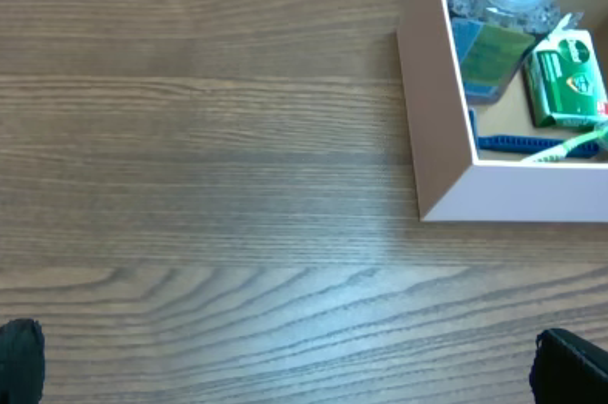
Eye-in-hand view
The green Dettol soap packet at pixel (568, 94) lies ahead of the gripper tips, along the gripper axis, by 31.5cm.
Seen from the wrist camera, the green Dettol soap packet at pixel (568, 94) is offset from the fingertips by 22.3cm to the right.
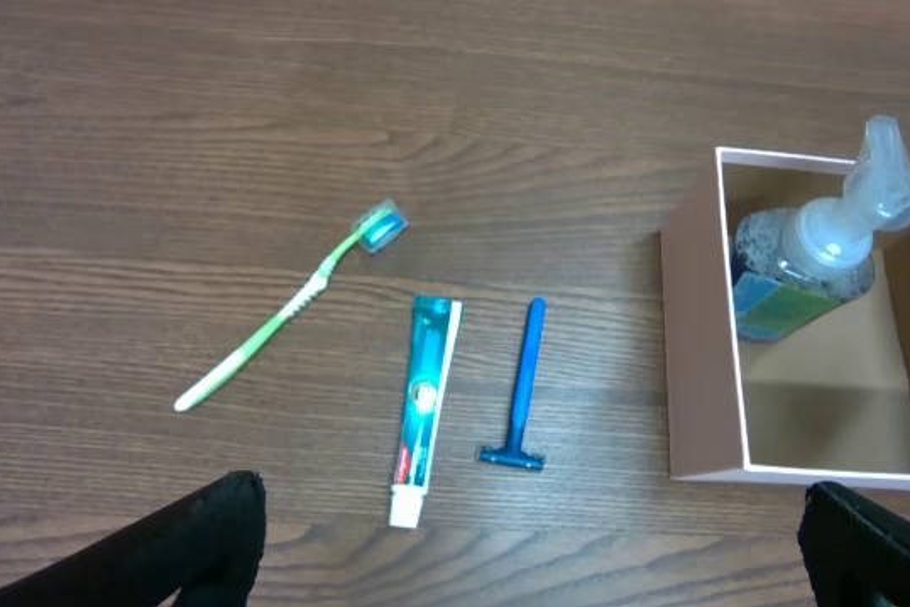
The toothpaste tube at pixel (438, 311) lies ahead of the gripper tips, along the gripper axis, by 26.0cm.
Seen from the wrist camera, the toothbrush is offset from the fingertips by 10.7cm to the left.
